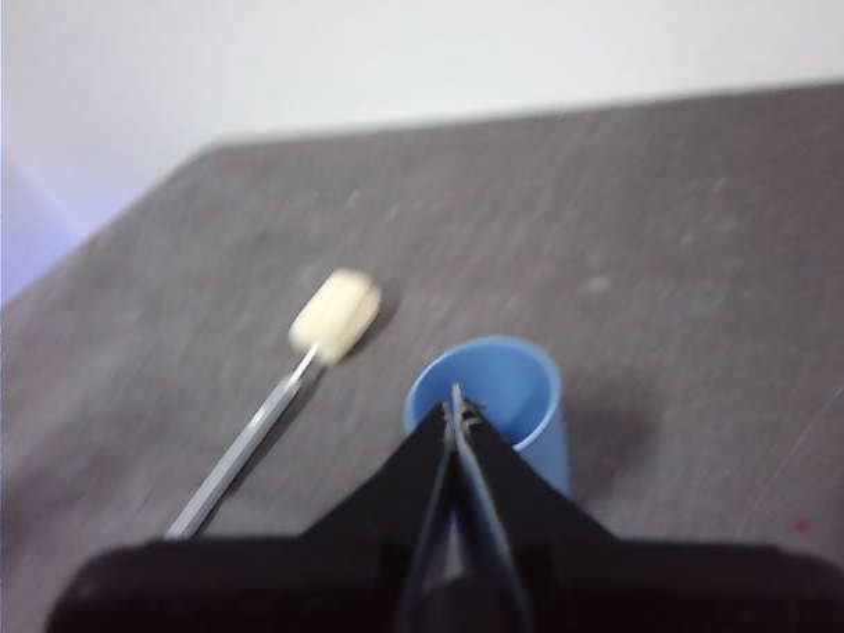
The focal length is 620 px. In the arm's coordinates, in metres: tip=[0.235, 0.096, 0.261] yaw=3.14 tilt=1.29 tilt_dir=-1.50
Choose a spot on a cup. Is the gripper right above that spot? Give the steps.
Cup: pixel (489, 401)
Going straight down, the gripper lands: below the picture
Gap right in the picture: about -0.021 m
Gap up in the picture: about 0.174 m
Picture right, in the arm's axes = (cos(yaw), sin(yaw)) = (cos(3.14), sin(3.14)) = (-1.000, 0.002)
Picture up, in the arm's axes = (-sin(yaw), cos(yaw)) = (-0.002, -1.000)
Move = gap right * picture right + gap up * picture up = -0.021 * (-1.000, 0.002) + 0.174 * (-0.002, -1.000) = (0.021, -0.174) m
Goal = tip + move = (0.235, 0.096) + (0.021, -0.174) = (0.256, -0.078) m
Length of the move = sqrt(0.021^2 + (-0.174)^2) = 0.175 m
Lined up (within 0.02 m)? 0.175 >= 0.02, so no
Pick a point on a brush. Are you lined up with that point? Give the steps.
Brush: pixel (285, 390)
Going straight down, the gripper lands: below the picture
Gap right in the picture: about -0.203 m
Gap up in the picture: about 0.281 m
Picture right, in the arm's axes = (cos(yaw), sin(yaw)) = (cos(3.14), sin(3.14)) = (-1.000, 0.002)
Picture up, in the arm's axes = (-sin(yaw), cos(yaw)) = (-0.002, -1.000)
Move = gap right * picture right + gap up * picture up = -0.203 * (-1.000, 0.002) + 0.281 * (-0.002, -1.000) = (0.202, -0.281) m
Goal = tip + move = (0.235, 0.096) + (0.202, -0.281) = (0.437, -0.185) m
Length of the move = sqrt(0.202^2 + (-0.281)^2) = 0.346 m
Lined up (within 0.02 m)? 0.346 >= 0.02, so no
